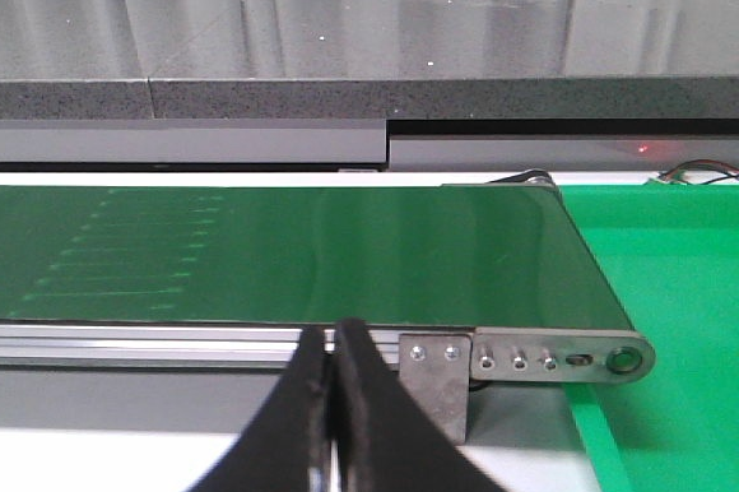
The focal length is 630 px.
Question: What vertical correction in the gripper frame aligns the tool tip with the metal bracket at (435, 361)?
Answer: Down: 105 mm

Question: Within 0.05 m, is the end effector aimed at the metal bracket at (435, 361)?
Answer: No

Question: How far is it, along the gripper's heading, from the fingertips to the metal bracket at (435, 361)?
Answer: 154 mm

